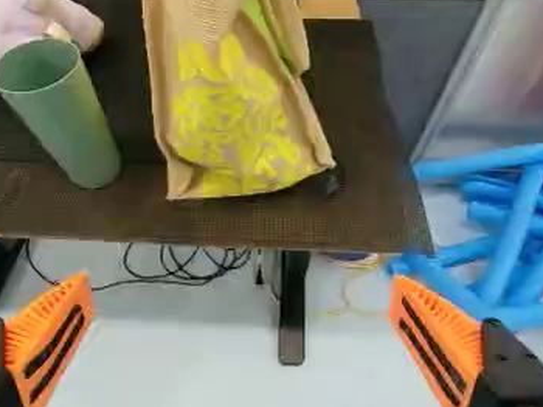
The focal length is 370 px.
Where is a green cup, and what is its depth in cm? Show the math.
Pixel: (56, 115)
Endpoints: (34, 137), (94, 87)
Apparent size = sqrt((94 - 34)^2 + (137 - 87)^2) = 78 px
Actual size ≈ 8.4 cm
Depth = focal length * actual size / apparent size = 370 * 8.4 / 78 = 39.8 cm
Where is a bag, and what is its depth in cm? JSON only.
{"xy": [238, 90], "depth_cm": 30.2}
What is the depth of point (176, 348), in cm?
98.0
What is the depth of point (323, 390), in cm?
91.2
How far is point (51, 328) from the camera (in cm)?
14.0
